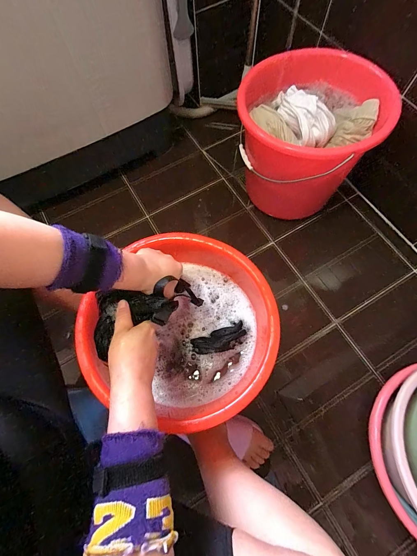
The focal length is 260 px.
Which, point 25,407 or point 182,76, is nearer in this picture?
point 25,407

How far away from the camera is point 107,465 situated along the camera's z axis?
25.8 centimetres

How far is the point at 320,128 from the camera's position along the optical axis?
1.941ft

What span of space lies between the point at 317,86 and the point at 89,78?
58.2 centimetres

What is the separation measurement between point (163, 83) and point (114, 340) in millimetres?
746

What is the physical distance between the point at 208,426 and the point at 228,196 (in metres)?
0.704

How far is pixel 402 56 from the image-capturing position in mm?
722

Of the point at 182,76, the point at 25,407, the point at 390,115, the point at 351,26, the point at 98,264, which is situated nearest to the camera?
the point at 98,264

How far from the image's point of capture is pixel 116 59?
58.0 cm

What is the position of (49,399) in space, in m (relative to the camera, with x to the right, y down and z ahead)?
(-0.253, 0.193, 0.414)

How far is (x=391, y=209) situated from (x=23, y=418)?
103.6cm

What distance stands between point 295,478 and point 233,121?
1.185 metres

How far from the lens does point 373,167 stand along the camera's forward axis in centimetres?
80.0

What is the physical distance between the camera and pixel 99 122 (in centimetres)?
69.3

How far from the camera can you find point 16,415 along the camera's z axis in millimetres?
377

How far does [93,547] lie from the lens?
22.2 cm

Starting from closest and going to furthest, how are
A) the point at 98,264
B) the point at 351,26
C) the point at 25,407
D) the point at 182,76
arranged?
the point at 98,264 → the point at 25,407 → the point at 351,26 → the point at 182,76

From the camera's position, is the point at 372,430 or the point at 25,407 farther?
the point at 372,430

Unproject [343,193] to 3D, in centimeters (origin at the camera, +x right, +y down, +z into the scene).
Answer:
(44.9, -28.2, 86.5)

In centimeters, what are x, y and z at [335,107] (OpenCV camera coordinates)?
(33.9, -45.6, 69.2)

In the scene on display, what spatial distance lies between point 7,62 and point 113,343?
60.6 centimetres

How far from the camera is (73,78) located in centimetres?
57.3
